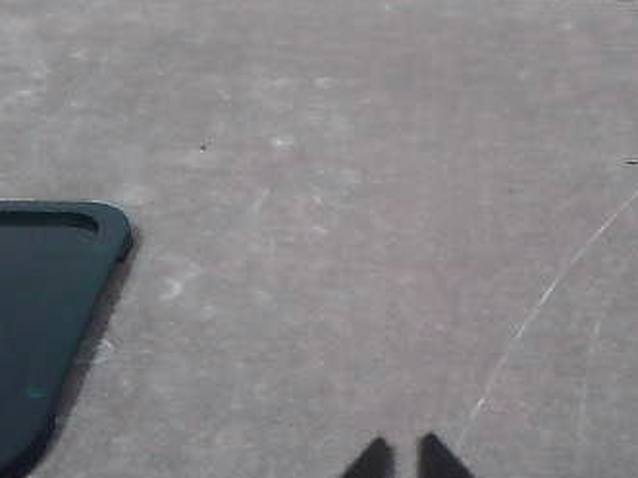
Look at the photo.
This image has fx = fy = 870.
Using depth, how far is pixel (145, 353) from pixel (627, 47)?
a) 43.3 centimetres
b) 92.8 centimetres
a
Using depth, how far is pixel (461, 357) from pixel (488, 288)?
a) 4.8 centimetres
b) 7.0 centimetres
a
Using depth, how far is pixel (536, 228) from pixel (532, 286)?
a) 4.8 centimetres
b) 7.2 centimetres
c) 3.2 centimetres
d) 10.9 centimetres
a
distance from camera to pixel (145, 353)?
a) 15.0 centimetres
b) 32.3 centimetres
b
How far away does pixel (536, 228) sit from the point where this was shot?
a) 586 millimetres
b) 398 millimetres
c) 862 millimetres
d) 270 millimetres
b
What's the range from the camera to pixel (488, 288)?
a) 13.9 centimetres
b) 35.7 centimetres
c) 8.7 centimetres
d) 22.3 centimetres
b
